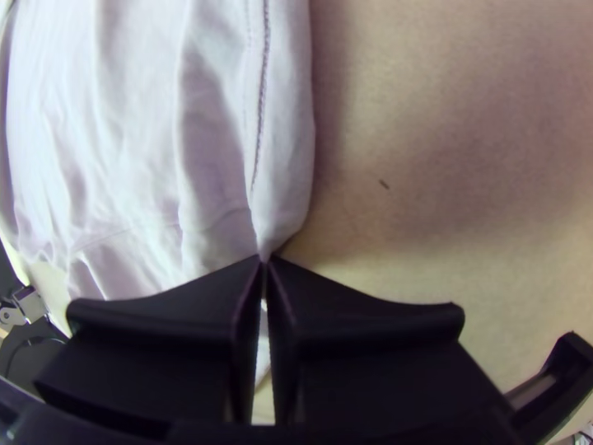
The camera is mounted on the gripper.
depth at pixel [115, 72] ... 10.2 centimetres
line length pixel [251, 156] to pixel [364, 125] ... 3.8 centimetres
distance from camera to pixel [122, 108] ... 10.9 centimetres
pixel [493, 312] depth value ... 9.3 centimetres
